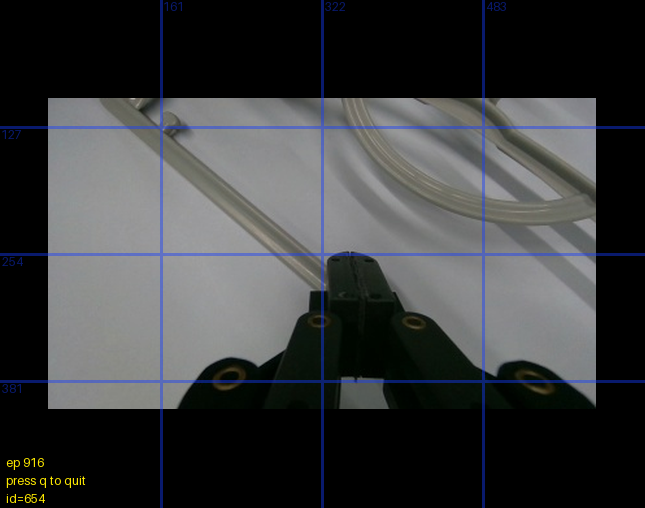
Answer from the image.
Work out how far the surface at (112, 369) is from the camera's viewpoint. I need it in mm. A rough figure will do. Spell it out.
One hundred nine millimetres.
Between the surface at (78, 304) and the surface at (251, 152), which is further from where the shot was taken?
The surface at (251, 152).
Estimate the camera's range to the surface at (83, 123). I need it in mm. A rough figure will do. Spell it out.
One hundred fifty-six millimetres.
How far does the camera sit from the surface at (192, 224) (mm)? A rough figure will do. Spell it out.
One hundred thirty-four millimetres.
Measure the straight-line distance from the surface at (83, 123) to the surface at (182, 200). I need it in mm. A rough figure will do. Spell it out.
Eighty millimetres.
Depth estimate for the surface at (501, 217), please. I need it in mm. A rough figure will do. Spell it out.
One hundred nineteen millimetres.
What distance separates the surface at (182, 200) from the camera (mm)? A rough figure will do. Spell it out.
One hundred thirty-nine millimetres.
